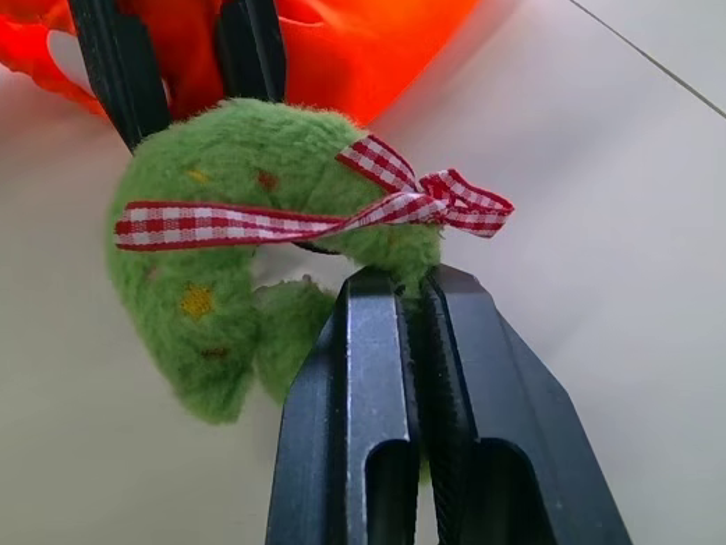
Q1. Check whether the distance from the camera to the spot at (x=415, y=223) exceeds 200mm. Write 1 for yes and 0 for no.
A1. 0

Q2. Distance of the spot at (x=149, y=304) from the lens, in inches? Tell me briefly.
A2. The range from the camera to the spot at (x=149, y=304) is 3.6in.

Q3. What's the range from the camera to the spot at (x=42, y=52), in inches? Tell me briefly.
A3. The spot at (x=42, y=52) lies at roughly 6.0in from the camera.

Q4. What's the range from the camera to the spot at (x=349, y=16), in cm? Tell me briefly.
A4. Along the camera's viewing axis, the spot at (x=349, y=16) is 16.6cm out.

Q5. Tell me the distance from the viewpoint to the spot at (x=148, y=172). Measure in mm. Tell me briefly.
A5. In camera coordinates, the spot at (x=148, y=172) has a depth of 92mm.

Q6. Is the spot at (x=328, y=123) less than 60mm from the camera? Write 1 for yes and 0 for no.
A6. 0

